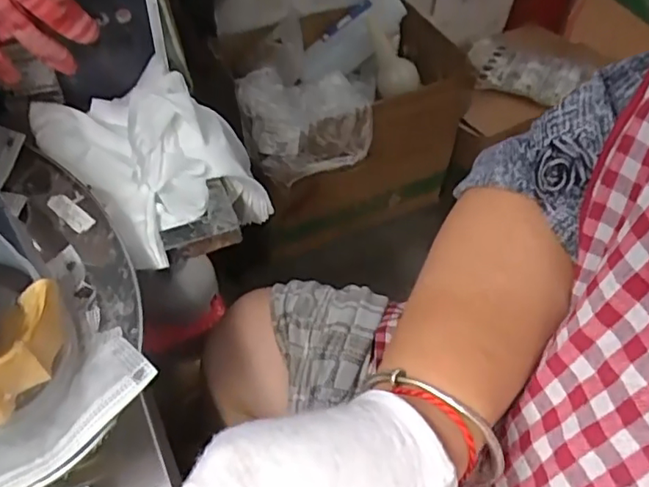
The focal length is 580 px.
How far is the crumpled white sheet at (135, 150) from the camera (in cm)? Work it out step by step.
Edges: (33, 102), (165, 265)
Real size ≈ 17.3 cm
Size in the image = √((165 − 33)² + (265 − 102)²) = 210 px
Depth = focal length × real size ÷ size in the image = 580 × 17.3 ÷ 210 = 47.8 cm
